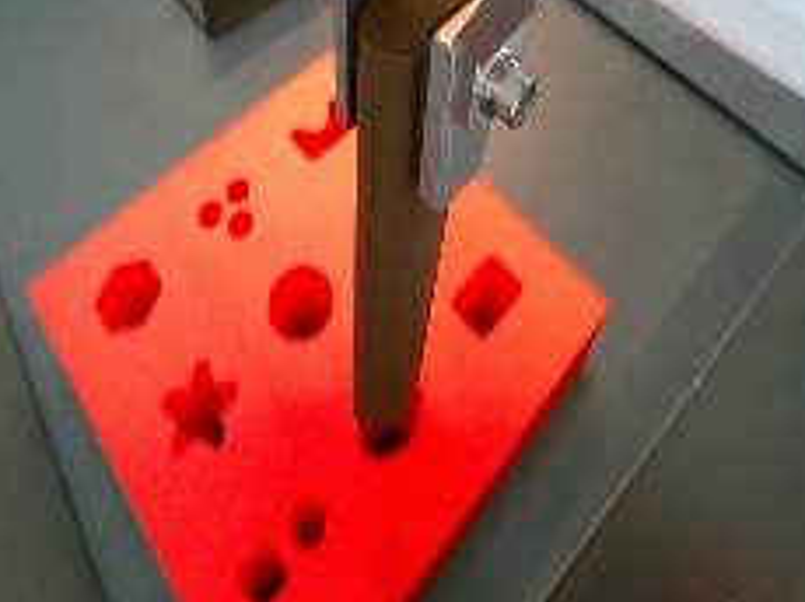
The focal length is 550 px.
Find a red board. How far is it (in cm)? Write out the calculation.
Location: (201, 334)
Endpoints: (130, 207), (457, 534)
Apparent size = √((457 - 130)² + (534 - 207)²) = 462 px
Actual size ≈ 23.2 cm
Distance = focal length × actual size / apparent size = 550 × 23.2 / 462 = 27.6 cm
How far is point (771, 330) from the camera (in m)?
0.300
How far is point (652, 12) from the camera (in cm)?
46.3
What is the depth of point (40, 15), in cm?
50.5
